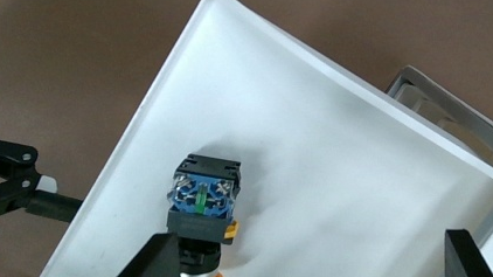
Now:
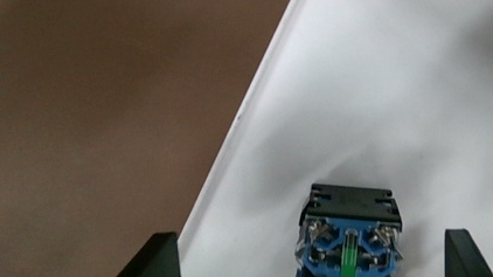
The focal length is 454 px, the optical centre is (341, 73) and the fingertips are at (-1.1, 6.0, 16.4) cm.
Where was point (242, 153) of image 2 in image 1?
[143, 130]
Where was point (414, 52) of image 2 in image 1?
[262, 78]
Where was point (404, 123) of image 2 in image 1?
[253, 122]
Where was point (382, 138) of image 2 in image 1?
[237, 130]
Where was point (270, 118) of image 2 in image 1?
[165, 109]
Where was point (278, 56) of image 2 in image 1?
[172, 70]
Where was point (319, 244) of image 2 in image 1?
[182, 190]
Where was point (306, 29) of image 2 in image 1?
[192, 55]
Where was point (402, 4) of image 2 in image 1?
[256, 47]
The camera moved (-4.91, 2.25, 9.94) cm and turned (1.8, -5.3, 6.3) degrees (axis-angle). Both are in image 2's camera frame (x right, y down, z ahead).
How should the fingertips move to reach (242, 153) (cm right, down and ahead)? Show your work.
Match in image 1: (143, 130)
Lens distortion: small
Corrected for the turn = (143, 130) rotated by (-1.8, 5.3, -6.3) degrees = (198, 161)
Parallax in x = 198 - 242 = -44 px
Pixels from centre = 198 - 341 = -143 px
Depth = (focal length * move right - pixels from centre * move ahead) / parallax = (454 * (-4.91) - (-143) * 9.94) / (-44) = (-2229.14 - (-1421.42)) / (-44) = -807.72 / (-44) = 18.4 cm
Right of the camera = (x - centre x) * depth / focal length = (242 - 341) * 18.4 / 454 = -4.0 cm
Down from the camera = (y - centre y) * depth / focal length = (153 - 73) * 18.4 / 454 = 3.2 cm
From the fingertips = (right, down, depth) - fingertips = (-4.0, 3.2, 18.4) - (-1.1, 6.0, 16.4) = (-2.9, -2.8, 2.0) cm
Would closing now pinch that exact spot? no
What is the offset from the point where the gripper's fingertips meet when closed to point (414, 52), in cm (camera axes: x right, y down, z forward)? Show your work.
Match in image 1: (262, 78)
Lens distortion: small
Corrected for the turn = (262, 78) rotated by (-1.8, 5.3, -6.3) degrees = (306, 98)
Parallax in x = 306 - 414 = -108 px
Pixels from centre = 306 - 341 = -35 px
Depth = (focal length * move right - pixels from centre * move ahead) / parallax = (454 * (-4.91) - (-35) * 9.94) / (-108) = (-2229.14 - (-347.9)) / (-108) = -1881.24 / (-108) = 17.4 cm
Right of the camera = (x - centre x) * depth / focal length = (414 - 341) * 17.4 / 454 = 2.8 cm
Down from the camera = (y - centre y) * depth / focal length = (52 - 73) * 17.4 / 454 = -0.8 cm
From the fingertips = (right, down, depth) - fingertips = (2.8, -0.8, 17.4) - (-1.1, 6.0, 16.4) = (3.9, -6.8, 1.0) cm
Would closing now pinch that exact spot? no
